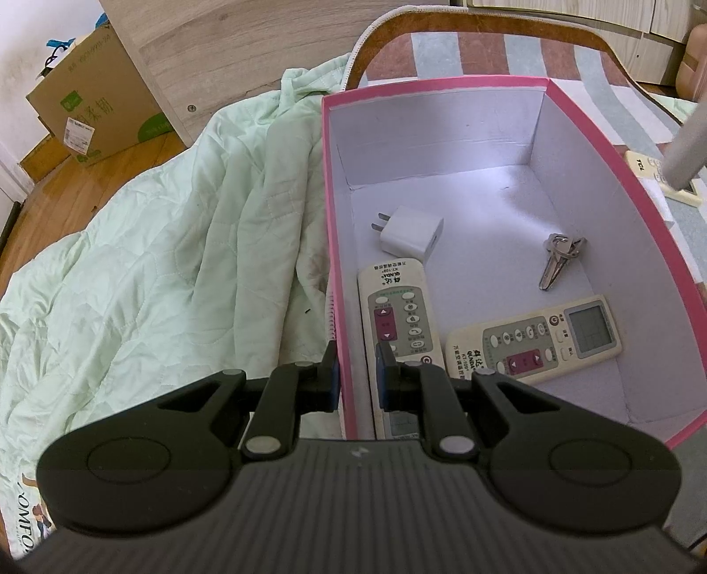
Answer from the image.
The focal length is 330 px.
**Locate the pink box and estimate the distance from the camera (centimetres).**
(x=457, y=198), 29.5 cm

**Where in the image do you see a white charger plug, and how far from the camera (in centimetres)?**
(x=411, y=232), 26.2 cm

